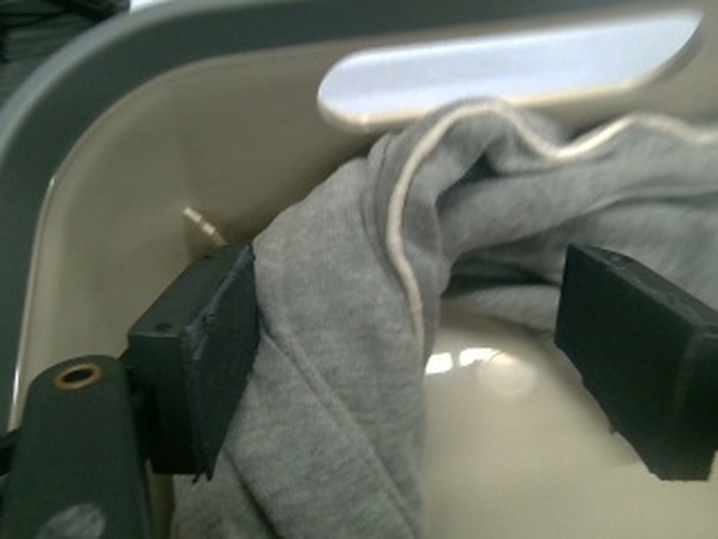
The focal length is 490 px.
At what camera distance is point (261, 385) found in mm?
96

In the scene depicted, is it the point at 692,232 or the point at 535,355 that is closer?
the point at 692,232

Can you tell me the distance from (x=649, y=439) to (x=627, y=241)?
0.064 m

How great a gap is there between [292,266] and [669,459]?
0.070 meters

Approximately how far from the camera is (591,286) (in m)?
0.088

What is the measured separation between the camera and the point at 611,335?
0.081 meters

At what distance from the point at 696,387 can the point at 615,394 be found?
16 millimetres

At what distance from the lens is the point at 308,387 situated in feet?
0.305

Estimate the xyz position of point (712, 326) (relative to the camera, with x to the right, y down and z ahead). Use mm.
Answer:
(46, 7, 62)

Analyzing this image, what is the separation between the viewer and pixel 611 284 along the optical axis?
8.1 centimetres

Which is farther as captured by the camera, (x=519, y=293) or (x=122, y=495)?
(x=519, y=293)

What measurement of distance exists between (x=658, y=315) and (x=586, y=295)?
2.0cm

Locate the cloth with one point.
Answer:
(355, 371)

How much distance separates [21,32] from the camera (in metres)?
1.014

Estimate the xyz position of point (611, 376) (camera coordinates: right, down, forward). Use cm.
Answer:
(4.2, 1.8, 8.1)

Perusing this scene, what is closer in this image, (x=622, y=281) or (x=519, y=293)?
(x=622, y=281)

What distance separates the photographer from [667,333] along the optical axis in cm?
6.7

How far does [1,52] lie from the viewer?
99.1 cm
